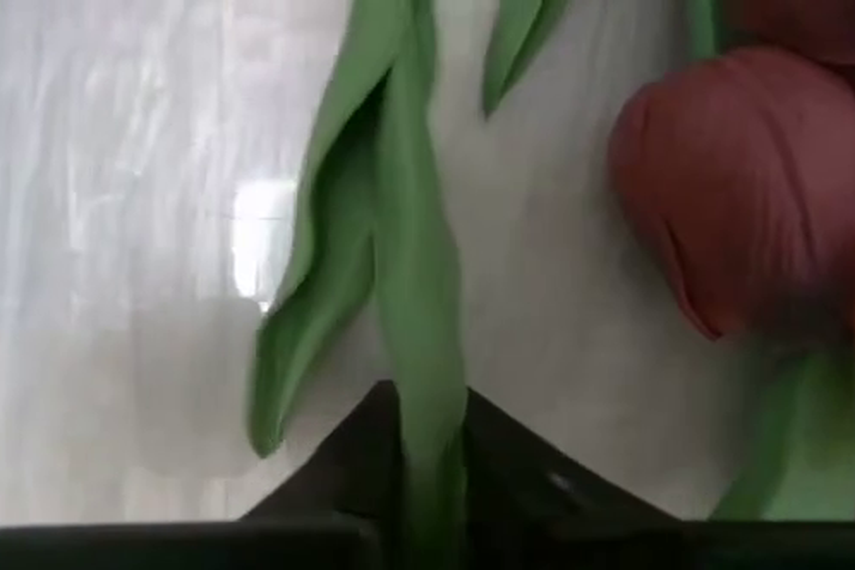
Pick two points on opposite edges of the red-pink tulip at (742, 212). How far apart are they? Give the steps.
Actual size ≈ 4.2 cm
Opposite edges: (733, 52), (750, 327)
Apparent size = sqrt((750 - 733)^2 + (327 - 52)^2) = 276 px
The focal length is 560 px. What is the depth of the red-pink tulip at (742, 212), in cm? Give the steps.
Distance = focal length * actual size / apparent size = 560 * 4.2 / 276 = 8.5 cm
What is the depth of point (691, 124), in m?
0.08
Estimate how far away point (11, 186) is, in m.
0.11
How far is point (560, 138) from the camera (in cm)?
10.3
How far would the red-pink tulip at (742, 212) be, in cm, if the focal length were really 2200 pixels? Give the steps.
Distance = focal length * actual size / apparent size = 2200 * 4.2 / 276 = 33.5 cm
